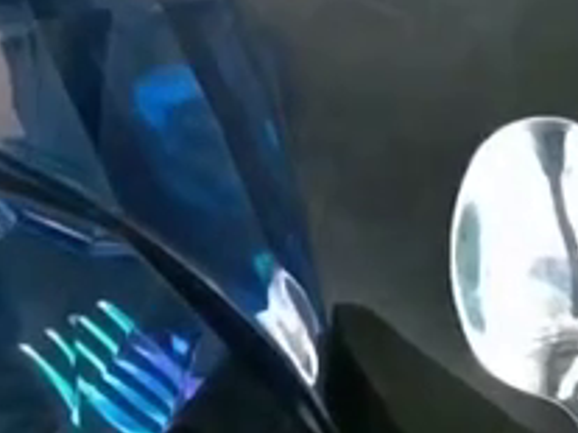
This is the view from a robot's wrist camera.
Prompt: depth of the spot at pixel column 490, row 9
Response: 19.3 cm.

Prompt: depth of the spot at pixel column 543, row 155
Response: 19.5 cm.

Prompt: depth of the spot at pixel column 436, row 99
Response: 19.6 cm.

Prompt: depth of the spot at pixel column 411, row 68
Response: 19.6 cm.

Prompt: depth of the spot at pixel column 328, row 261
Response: 20.2 cm.

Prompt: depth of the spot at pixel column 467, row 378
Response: 20.2 cm.

